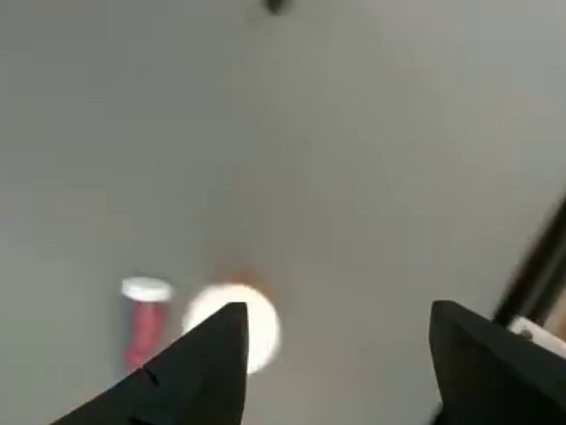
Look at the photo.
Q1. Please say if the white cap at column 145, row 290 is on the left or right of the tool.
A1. left

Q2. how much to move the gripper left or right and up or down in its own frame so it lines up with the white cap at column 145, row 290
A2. left by 9.9 cm, then down by 6.9 cm

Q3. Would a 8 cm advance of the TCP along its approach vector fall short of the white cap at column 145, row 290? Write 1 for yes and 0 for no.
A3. 1

